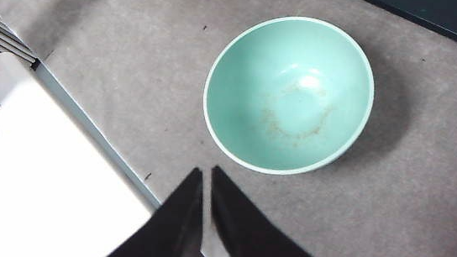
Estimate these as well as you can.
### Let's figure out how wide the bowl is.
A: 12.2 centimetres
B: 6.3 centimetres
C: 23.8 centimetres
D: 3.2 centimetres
A

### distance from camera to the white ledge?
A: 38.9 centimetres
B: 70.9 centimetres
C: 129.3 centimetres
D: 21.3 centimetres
A

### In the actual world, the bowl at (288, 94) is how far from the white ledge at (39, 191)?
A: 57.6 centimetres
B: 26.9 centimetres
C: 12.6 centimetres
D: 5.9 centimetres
B

